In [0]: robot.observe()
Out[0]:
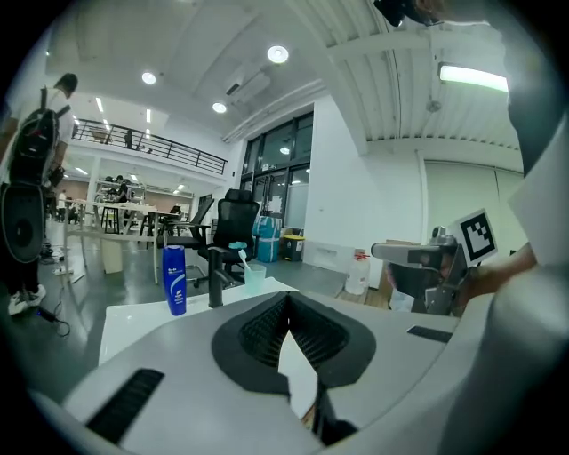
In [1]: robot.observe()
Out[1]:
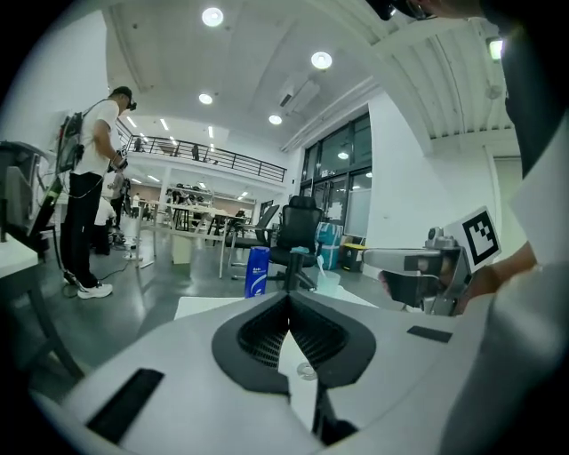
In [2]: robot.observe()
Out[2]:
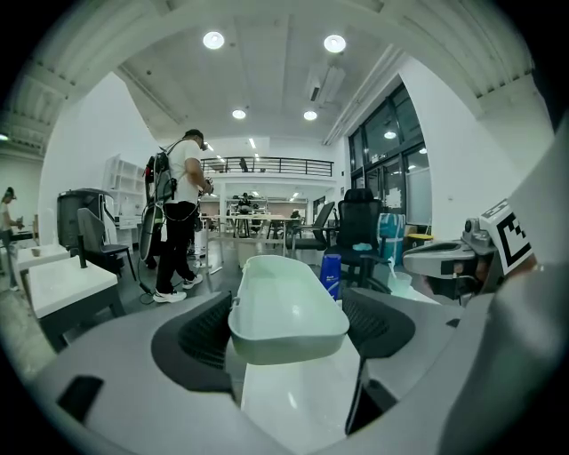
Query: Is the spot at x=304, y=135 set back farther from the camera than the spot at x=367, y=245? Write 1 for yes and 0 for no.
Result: 1
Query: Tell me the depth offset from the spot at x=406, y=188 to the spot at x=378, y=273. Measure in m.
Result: -0.89 metres.
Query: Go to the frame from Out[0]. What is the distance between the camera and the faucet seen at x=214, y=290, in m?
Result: 0.33 metres.
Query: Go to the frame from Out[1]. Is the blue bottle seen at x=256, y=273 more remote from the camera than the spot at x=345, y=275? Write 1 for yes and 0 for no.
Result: 0
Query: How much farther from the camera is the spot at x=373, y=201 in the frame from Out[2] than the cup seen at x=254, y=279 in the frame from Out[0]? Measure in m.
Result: 0.91 metres.
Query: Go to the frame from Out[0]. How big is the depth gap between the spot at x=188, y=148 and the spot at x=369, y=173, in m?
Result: 1.98 metres.
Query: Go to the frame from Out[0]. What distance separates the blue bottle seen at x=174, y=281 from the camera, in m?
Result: 0.25 metres.
